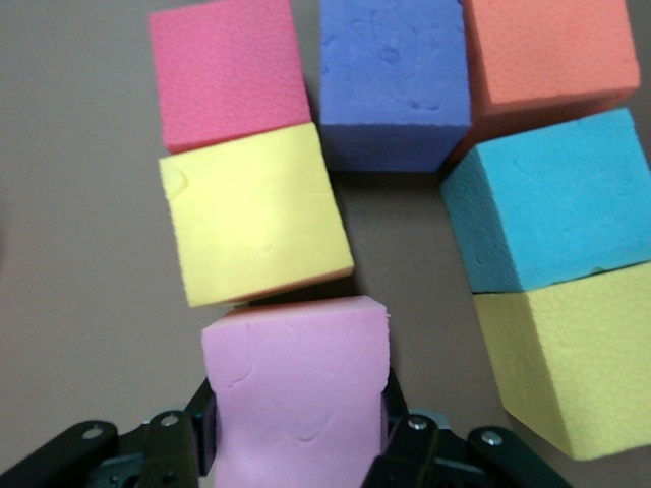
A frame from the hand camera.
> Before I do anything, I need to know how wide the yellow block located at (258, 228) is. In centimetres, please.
My estimate is 6.1 centimetres.
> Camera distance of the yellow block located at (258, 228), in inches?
5.9 inches.
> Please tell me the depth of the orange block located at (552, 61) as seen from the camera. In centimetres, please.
Estimated at 15.1 centimetres.
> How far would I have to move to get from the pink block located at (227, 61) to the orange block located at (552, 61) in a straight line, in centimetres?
I get 12.8 centimetres.
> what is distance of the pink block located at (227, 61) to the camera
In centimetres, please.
15.8 centimetres, roughly.
